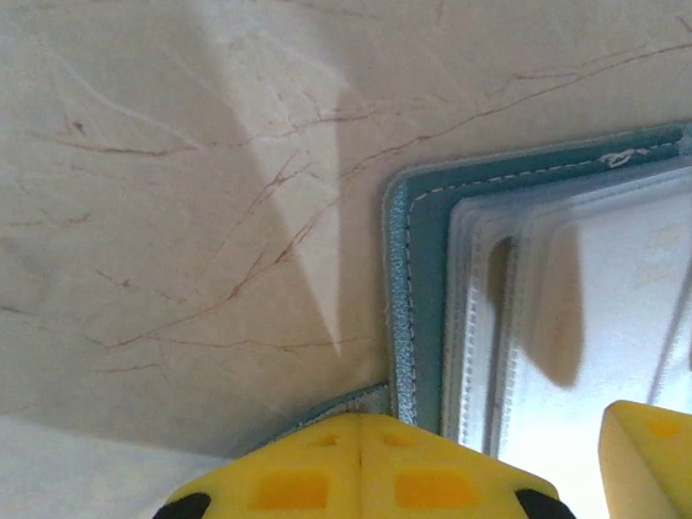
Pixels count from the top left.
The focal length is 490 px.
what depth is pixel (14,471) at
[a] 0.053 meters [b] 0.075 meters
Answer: b
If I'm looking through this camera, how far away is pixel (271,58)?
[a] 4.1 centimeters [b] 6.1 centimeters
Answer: b
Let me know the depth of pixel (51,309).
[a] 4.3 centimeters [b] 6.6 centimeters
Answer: b
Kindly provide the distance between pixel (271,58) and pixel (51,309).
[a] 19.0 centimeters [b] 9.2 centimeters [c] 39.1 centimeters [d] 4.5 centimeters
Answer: d
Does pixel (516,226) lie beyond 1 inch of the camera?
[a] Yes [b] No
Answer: a
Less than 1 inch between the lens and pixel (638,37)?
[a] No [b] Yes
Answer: a
